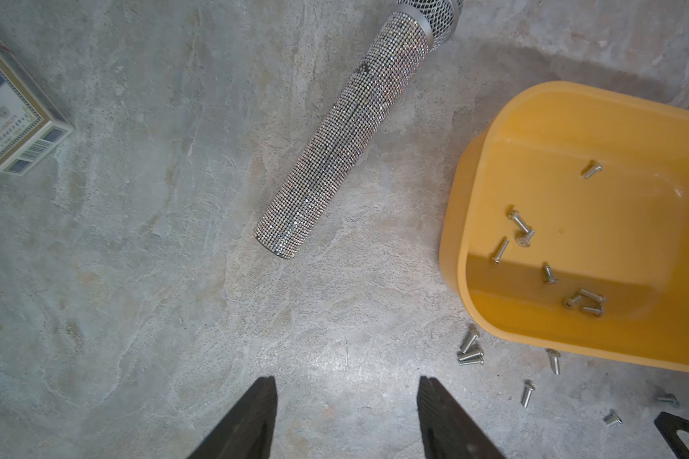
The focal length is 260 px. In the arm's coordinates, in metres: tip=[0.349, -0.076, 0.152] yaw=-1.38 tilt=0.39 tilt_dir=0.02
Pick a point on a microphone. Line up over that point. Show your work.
Microphone: at (421, 23)
Going straight down, the gripper lands at: (339, 283)
Error right in the picture ≈ 0.056 m
Error up in the picture ≈ 0.182 m
Picture right, in the arm's axes = (cos(yaw), sin(yaw)) = (cos(-1.38), sin(-1.38)) = (0.190, -0.982)
Picture up, in the arm's axes = (-sin(yaw), cos(yaw)) = (0.982, 0.190)
Move = error right * picture right + error up * picture up = 0.056 * (0.190, -0.982) + 0.182 * (0.982, 0.190) = (0.189, -0.020) m
Target = tip + move = (0.349, -0.076) + (0.189, -0.020) = (0.538, -0.096) m
Length of the move = sqrt(0.189^2 + (-0.020)^2) = 0.190 m
Lined up before the move (within 0.02 m)? 0.190 >= 0.02, so no
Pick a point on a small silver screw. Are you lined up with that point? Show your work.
Small silver screw: at (594, 166)
Going straight down, the gripper lands at: (339, 283)
Error right in the picture ≈ 0.227 m
Error up in the picture ≈ 0.099 m
Picture right, in the arm's axes = (cos(yaw), sin(yaw)) = (cos(-1.38), sin(-1.38)) = (0.190, -0.982)
Picture up, in the arm's axes = (-sin(yaw), cos(yaw)) = (0.982, 0.190)
Move = error right * picture right + error up * picture up = 0.227 * (0.190, -0.982) + 0.099 * (0.982, 0.190) = (0.140, -0.204) m
Target = tip + move = (0.349, -0.076) + (0.140, -0.204) = (0.489, -0.280) m
Length of the move = sqrt(0.140^2 + (-0.204)^2) = 0.247 m
Lined up (within 0.02 m)? 0.247 >= 0.02, so no
